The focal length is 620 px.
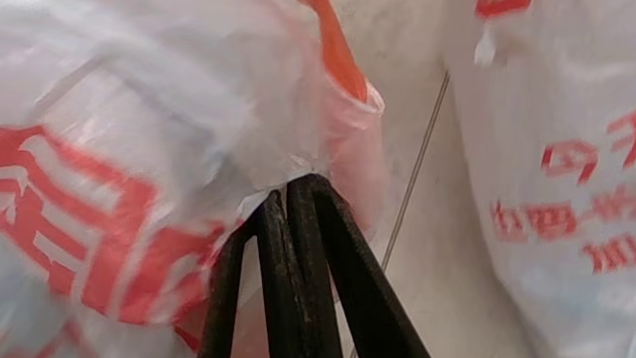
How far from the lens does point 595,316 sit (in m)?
0.31

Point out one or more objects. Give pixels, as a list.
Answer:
- new bag (4, 101)

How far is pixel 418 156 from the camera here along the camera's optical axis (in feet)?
1.30

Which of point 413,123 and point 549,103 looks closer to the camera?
point 549,103

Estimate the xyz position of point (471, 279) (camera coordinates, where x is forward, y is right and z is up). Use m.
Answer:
(0.388, 0.091, -0.061)

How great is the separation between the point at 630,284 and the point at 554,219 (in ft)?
0.16

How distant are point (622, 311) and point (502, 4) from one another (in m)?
0.16

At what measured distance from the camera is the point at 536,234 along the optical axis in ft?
0.95

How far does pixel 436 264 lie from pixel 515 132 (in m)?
0.14

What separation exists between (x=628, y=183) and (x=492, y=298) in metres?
0.15

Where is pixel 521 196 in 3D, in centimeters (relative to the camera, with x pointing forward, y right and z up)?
(28.3, 8.7, -0.8)

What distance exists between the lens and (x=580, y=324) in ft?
1.03

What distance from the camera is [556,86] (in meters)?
0.24

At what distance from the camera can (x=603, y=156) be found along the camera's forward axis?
253mm

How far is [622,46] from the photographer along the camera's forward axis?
0.756 ft

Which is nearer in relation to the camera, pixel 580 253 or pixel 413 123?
pixel 580 253

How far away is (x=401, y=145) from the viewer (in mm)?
397
